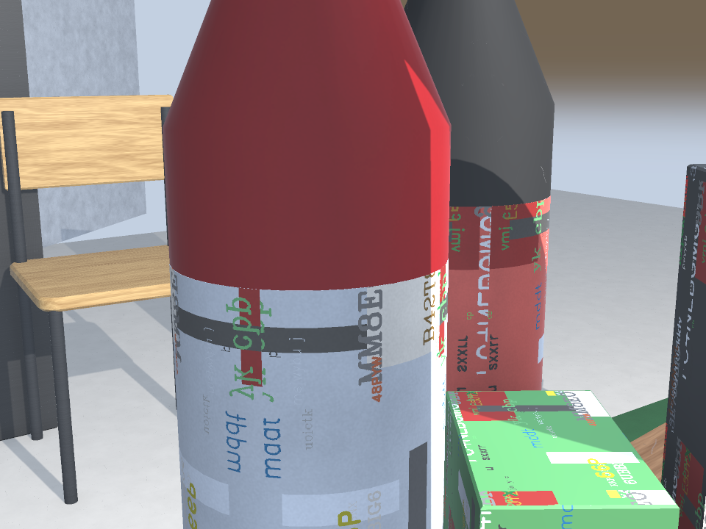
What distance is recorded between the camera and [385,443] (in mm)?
216

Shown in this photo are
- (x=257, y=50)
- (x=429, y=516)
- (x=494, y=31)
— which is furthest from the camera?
(x=494, y=31)

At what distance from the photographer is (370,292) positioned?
8.07 inches

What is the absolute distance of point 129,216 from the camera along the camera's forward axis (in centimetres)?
537.4

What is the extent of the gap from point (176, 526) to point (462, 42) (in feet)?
5.343

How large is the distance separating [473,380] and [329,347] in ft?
0.462

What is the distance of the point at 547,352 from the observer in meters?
2.837

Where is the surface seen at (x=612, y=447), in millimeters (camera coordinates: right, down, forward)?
(84, 59, 278)

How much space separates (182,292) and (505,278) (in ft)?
0.488

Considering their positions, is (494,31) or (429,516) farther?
(494,31)

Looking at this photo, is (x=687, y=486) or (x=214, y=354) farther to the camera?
(x=687, y=486)

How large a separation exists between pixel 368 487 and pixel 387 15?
0.116 m

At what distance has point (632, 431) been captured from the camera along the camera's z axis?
0.487m

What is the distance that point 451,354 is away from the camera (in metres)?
0.331

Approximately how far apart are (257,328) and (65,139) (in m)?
2.024

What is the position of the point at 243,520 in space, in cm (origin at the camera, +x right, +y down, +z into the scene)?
(-2.8, 6.5, 21.8)

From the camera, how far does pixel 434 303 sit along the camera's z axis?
0.222 m

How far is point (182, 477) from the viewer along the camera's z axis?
0.780 feet

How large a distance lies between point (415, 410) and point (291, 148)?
75 mm

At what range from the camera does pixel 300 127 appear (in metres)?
0.194

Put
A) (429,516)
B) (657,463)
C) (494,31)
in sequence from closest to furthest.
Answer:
(429,516)
(494,31)
(657,463)

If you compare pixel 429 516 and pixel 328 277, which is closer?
pixel 328 277

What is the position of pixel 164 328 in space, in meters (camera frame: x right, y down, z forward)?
(-0.680, 0.232, 3.111)
